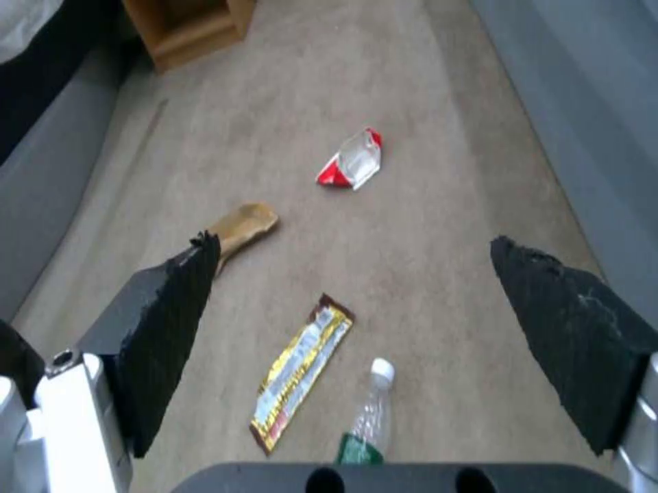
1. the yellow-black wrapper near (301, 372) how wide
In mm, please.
The yellow-black wrapper near (301, 372): about 76 mm.
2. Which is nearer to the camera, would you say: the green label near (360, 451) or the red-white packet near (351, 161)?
The closer one is the green label.
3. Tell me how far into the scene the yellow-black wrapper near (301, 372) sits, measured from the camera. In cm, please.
53.1 cm.
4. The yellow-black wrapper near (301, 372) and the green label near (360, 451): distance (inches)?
I get 6.3 in.
